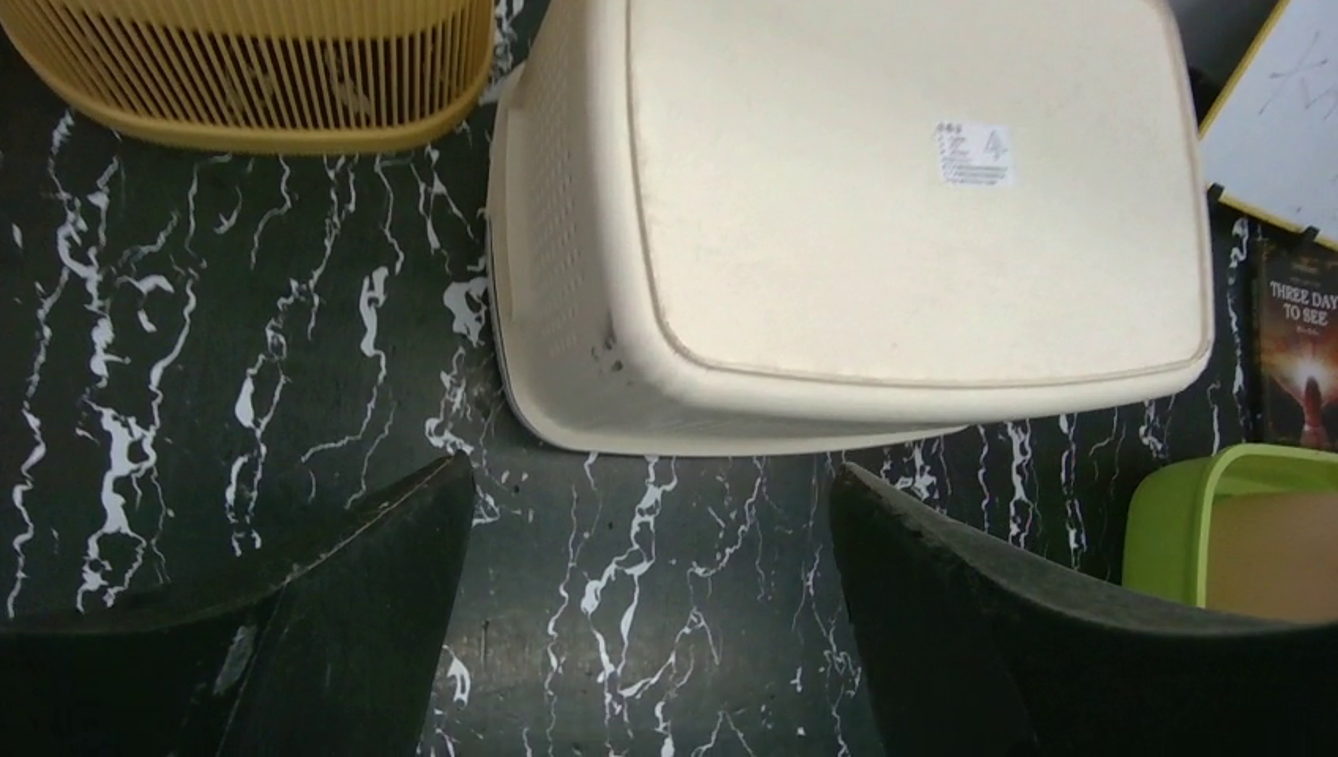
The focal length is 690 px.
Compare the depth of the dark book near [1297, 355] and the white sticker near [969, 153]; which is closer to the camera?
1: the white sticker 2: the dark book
1
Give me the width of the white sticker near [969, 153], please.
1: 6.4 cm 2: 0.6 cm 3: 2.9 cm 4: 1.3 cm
3
